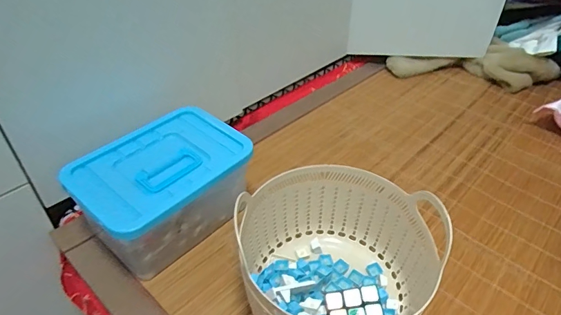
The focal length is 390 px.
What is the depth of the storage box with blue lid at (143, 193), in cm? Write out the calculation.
Endpoints: (97, 236), (238, 131)
Physical size ≈ 25.4 cm
Size in the image = sqrt((238 - 97)^2 + (236 - 131)^2) = 176 px
Distance = focal length * physical size / size in the image = 390 * 25.4 / 176 = 56.3 cm
